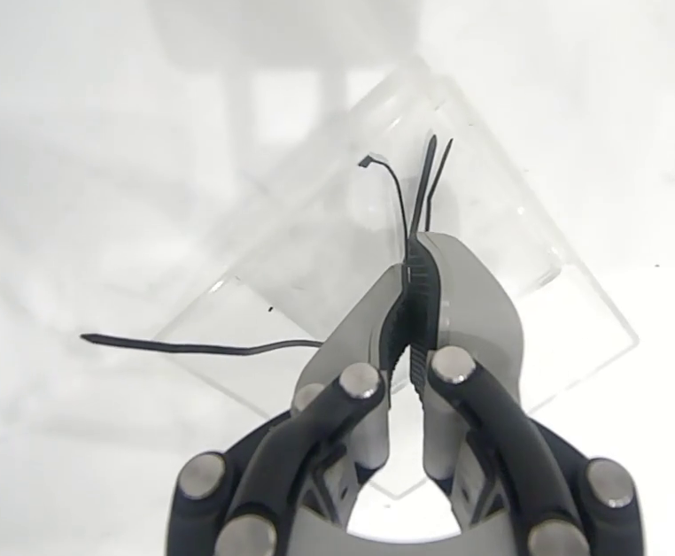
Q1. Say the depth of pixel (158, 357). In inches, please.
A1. 6.5 in.

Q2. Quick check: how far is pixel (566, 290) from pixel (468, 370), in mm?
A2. 92 mm.

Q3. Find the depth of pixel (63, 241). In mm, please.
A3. 144 mm.

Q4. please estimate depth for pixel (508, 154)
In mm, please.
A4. 125 mm.

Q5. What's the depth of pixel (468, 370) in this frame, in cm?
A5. 8.3 cm.

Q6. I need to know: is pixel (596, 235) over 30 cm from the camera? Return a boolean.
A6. False

